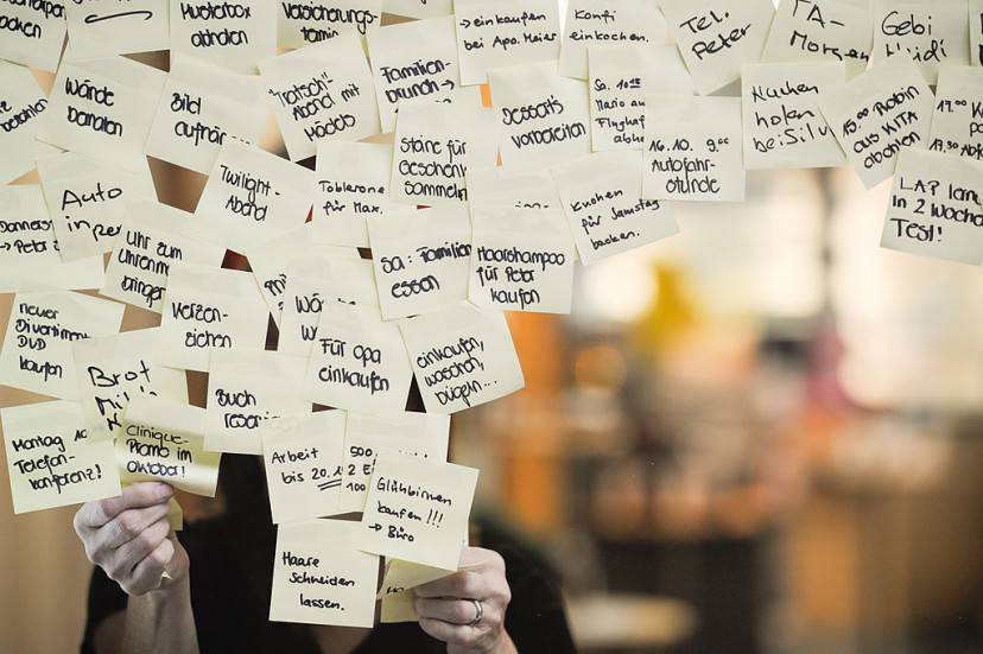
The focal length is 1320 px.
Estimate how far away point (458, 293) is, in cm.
95.7
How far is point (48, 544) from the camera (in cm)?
116.6
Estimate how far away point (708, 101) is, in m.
0.961
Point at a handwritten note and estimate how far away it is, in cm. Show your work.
Position in the image: (880, 116)
Edges: (854, 167), (908, 59)
Size in pixels = √((908 − 854)² + (167 − 59)²) = 121 px
Physical size ≈ 8.8 cm
Depth = focal length × physical size ÷ size in pixels = 1320 × 8.8 ÷ 121 = 96.0 cm
